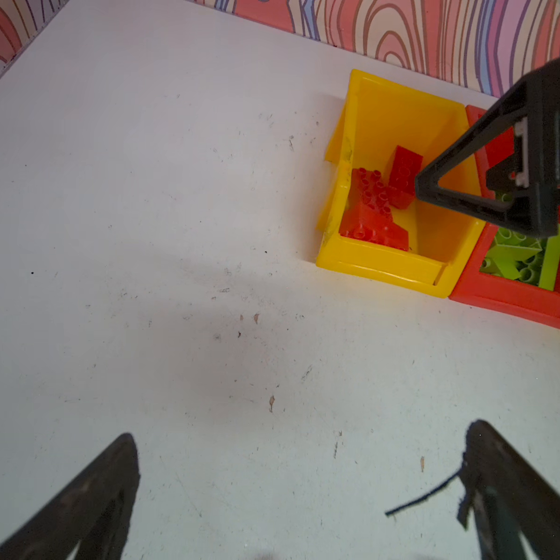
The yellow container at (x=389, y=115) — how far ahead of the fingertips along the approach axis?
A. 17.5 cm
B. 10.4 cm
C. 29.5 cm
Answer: C.
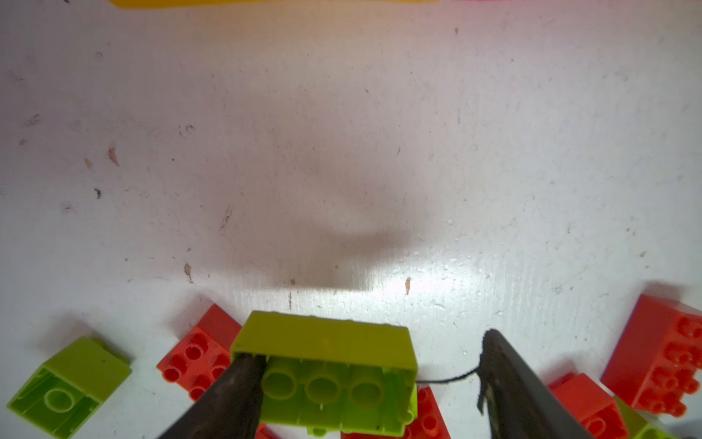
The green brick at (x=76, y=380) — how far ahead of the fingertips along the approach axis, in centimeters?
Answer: 1.3 cm.
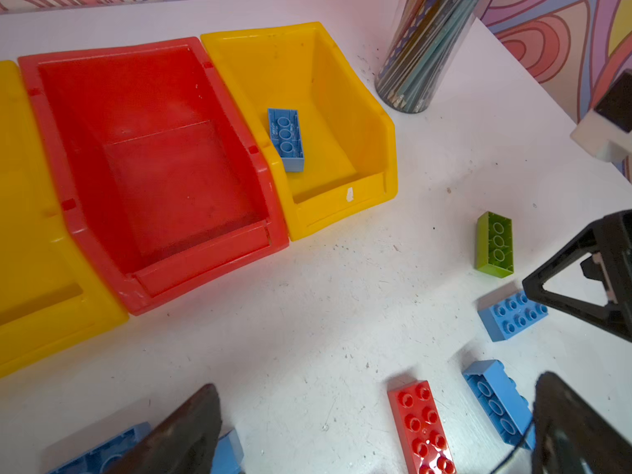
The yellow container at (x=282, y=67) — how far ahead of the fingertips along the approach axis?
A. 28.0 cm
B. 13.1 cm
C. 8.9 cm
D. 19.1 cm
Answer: A.
